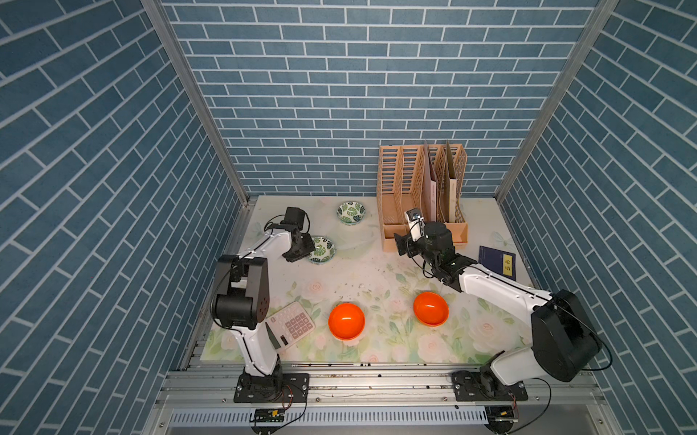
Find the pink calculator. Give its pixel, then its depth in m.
(287, 325), 0.847 m
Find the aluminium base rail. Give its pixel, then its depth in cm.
(200, 390), 76.8 cm
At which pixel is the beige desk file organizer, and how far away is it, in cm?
(411, 178), 116.7 cm
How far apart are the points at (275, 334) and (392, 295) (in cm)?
40.0
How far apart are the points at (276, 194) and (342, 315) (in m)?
0.69
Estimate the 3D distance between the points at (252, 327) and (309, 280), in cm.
44.7
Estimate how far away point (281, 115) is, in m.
0.96
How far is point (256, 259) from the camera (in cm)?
53.8
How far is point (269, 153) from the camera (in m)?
1.09
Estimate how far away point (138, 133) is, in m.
0.68
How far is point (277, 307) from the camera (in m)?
0.90
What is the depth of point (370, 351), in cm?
82.2
